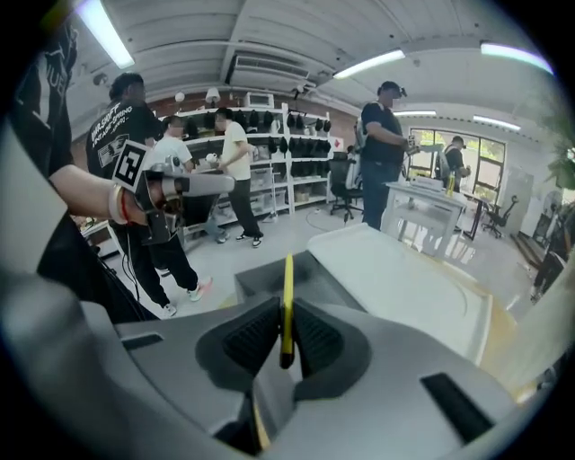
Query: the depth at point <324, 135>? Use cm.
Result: Roughly 249.5 cm from the viewpoint.
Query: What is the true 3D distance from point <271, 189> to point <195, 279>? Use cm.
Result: They're about 192.0 cm apart.
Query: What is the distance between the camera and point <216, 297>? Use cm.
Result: Approximately 109.2 cm.
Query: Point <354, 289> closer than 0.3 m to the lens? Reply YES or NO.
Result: YES.
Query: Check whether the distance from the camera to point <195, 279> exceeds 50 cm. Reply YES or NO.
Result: YES.
